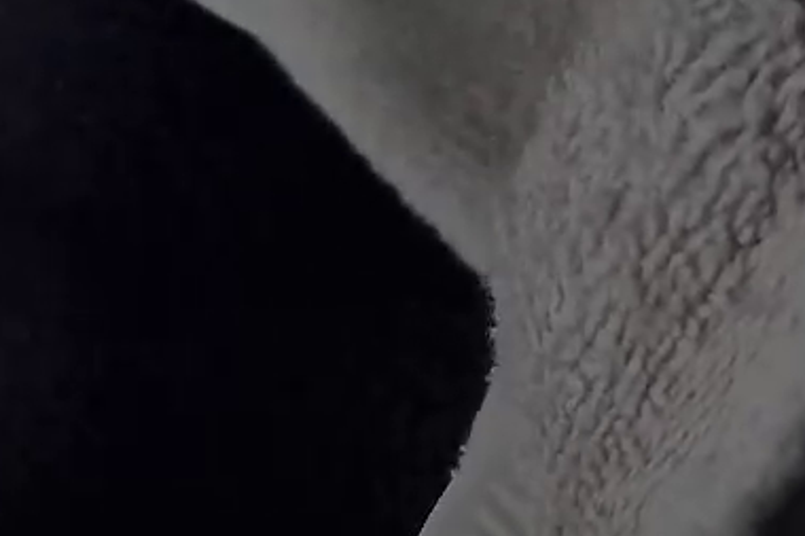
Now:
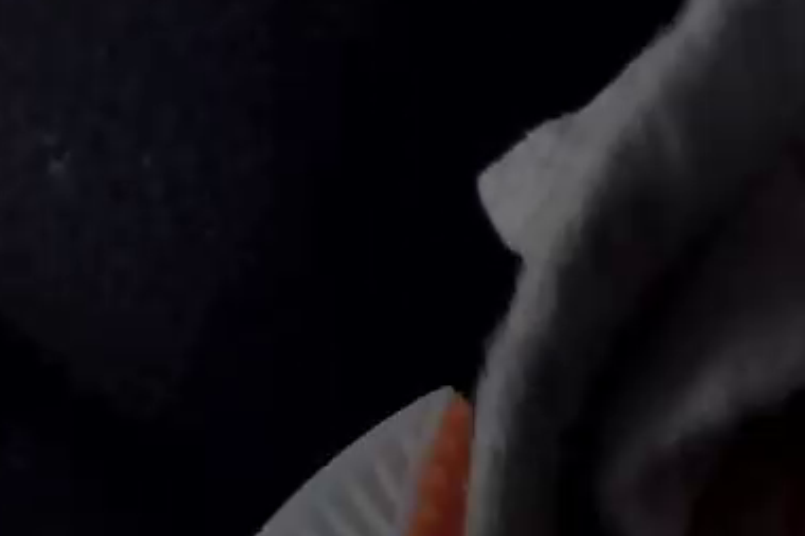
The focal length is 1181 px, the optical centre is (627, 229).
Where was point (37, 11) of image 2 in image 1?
out of view
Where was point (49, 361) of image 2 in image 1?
out of view
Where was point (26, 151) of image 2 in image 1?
out of view
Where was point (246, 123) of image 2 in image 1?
out of view
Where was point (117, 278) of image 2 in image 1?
out of view
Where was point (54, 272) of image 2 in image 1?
out of view
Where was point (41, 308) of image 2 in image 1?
out of view
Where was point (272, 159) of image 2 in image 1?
out of view
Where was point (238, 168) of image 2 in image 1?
out of view
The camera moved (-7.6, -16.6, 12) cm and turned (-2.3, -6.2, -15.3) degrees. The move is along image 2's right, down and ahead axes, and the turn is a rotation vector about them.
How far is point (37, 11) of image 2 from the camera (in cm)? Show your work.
Same point in image 1: out of view, so can't triangulate
Estimated depth: about 33.2 cm
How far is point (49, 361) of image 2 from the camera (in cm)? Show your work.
Same point in image 1: out of view, so can't triangulate
Estimated depth: about 29.1 cm
